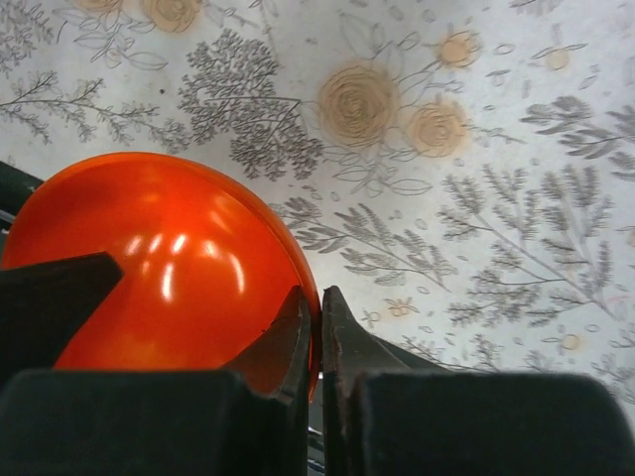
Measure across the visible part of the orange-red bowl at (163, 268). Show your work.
True span ~ 10.4 cm
Edge pixels: (4, 248), (314, 285)
Span in pixels = sqrt((314 - 4)**2 + (285 - 248)**2) = 312 px
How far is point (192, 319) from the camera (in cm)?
16.1
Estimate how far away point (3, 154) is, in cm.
23.8
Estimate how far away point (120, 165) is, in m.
0.131
